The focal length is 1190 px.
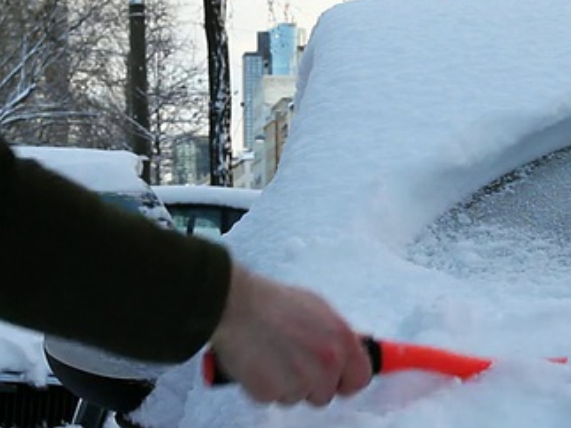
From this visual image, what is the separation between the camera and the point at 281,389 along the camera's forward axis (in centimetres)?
117

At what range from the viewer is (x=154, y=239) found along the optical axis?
1.09 metres

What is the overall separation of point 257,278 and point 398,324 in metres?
0.34

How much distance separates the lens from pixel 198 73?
33.5m

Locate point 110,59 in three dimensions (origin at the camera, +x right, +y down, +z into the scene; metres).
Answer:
(-4.51, -3.99, 30.59)

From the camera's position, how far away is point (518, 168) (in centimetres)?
195

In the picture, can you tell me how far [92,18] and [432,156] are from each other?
90.9 feet

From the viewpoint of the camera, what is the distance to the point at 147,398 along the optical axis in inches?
68.6

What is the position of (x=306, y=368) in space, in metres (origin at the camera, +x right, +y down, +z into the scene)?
(0.02, 0.15, 1.18)

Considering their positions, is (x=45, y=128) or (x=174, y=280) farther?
(x=45, y=128)

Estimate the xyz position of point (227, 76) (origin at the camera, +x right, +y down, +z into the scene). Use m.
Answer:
(-0.75, -1.76, 15.21)

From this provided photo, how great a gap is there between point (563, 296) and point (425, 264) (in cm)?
22

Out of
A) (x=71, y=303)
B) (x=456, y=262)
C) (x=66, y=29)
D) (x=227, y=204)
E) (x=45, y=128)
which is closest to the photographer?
(x=71, y=303)

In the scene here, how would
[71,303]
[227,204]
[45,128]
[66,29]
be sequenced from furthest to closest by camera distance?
[45,128], [66,29], [227,204], [71,303]

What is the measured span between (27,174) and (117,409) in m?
0.79

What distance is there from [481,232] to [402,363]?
0.54m

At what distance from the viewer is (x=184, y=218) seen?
7266mm

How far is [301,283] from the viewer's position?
1503 mm

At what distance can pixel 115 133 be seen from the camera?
3177 cm

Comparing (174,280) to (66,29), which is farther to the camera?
(66,29)

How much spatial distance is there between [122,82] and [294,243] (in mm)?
30616

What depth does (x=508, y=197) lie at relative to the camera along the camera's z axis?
1886mm

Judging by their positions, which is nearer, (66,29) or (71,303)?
(71,303)
